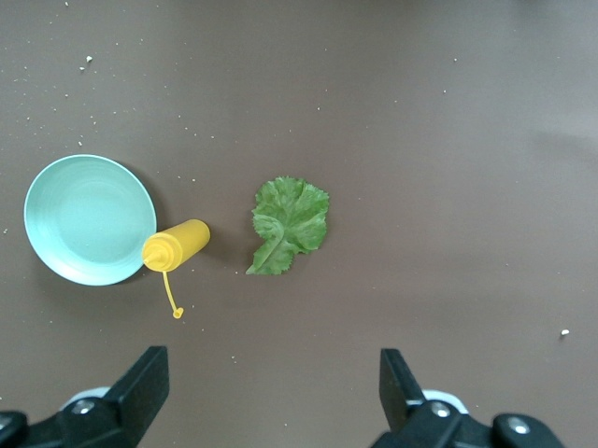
Measured against the claw, the yellow squeeze bottle at (x=169, y=247) lies left.
To aim the arm at the green lettuce leaf at (x=291, y=209), jog it 0.0 inches to the right and 1.5 inches up.
Aligning the fingers with the yellow squeeze bottle at (x=169, y=247), as seen in the wrist camera, takes a vertical move of 0.2 inches up.
The green lettuce leaf at (x=291, y=209) lies ahead of the gripper tips, along the gripper axis, by 15.3 inches.
